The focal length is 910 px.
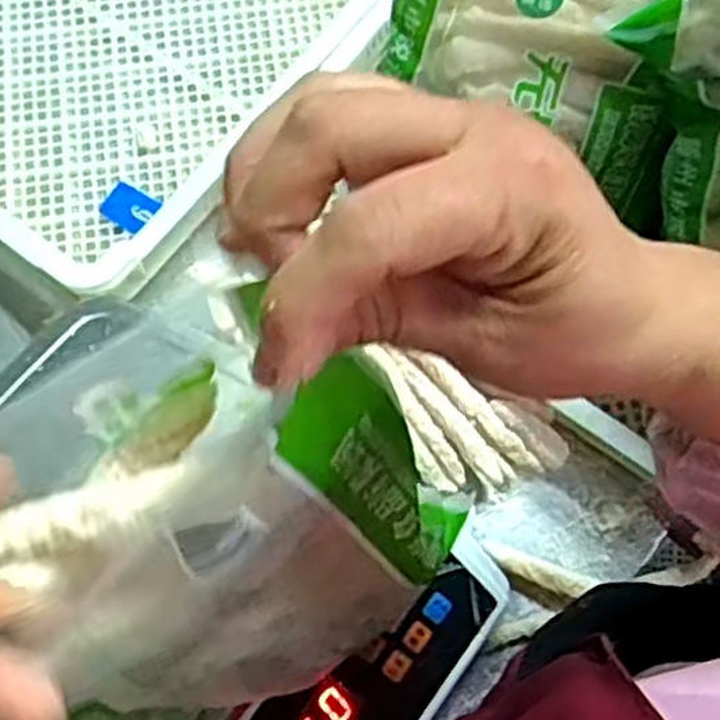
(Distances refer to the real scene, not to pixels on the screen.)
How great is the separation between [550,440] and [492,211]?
0.43m

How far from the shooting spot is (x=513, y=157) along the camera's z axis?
225mm

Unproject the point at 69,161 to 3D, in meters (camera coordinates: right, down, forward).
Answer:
(-0.223, -0.155, 0.721)

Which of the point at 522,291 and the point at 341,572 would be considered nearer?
the point at 522,291

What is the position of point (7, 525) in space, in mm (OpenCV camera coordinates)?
(-105, 50, 282)

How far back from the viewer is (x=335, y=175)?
0.23 m

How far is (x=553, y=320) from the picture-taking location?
0.24 metres

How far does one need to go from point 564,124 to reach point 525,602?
0.32 m

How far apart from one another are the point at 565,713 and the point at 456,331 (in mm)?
179

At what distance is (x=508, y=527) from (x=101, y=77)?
47.9 cm

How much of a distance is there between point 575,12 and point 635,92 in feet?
0.19

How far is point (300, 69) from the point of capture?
2.354 ft

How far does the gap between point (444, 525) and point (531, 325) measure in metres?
0.24

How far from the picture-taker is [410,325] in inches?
9.65

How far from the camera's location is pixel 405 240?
0.698 ft

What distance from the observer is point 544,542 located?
2.081 ft

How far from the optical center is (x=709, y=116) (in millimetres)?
483

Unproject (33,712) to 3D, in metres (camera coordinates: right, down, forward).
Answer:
(-0.060, 0.065, 0.173)

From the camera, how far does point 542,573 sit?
604 mm
